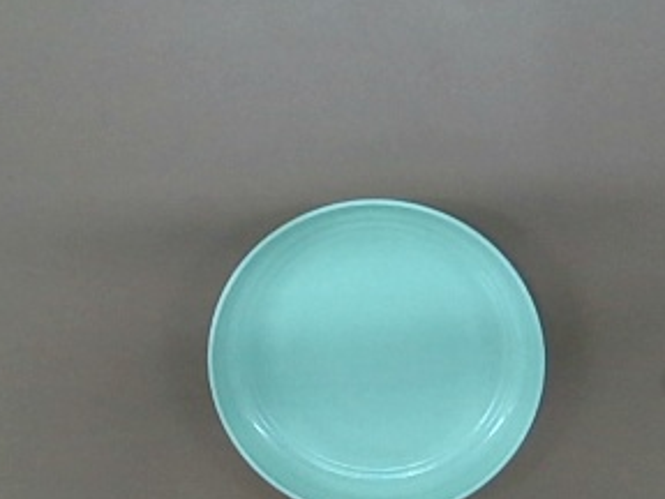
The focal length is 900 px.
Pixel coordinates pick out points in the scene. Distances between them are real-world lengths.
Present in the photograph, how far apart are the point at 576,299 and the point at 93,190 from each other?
298mm

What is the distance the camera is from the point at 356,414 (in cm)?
55.6

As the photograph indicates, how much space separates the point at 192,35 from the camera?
520mm

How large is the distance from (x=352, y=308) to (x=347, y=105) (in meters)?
0.122

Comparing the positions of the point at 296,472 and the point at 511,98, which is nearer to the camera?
the point at 511,98

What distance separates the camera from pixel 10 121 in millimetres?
537

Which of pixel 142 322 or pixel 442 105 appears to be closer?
pixel 442 105

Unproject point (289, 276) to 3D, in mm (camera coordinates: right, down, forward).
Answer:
(-25, 16, 540)

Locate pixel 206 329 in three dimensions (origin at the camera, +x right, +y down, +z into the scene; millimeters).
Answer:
(-78, 49, 556)

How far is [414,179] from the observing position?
1.735ft

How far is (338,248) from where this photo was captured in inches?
21.08

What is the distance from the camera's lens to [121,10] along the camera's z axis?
1.704 ft

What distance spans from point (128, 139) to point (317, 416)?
0.205 metres

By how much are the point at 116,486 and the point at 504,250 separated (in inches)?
11.39

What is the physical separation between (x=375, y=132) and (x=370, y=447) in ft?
0.636

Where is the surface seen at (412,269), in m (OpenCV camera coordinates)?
(0.048, 0.012, 0.536)

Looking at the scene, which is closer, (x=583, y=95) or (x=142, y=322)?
(x=583, y=95)

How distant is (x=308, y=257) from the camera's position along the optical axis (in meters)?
0.537

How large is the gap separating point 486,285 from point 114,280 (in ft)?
0.743

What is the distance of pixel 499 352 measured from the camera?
1.764 feet

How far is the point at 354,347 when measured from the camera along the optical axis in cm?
54.9
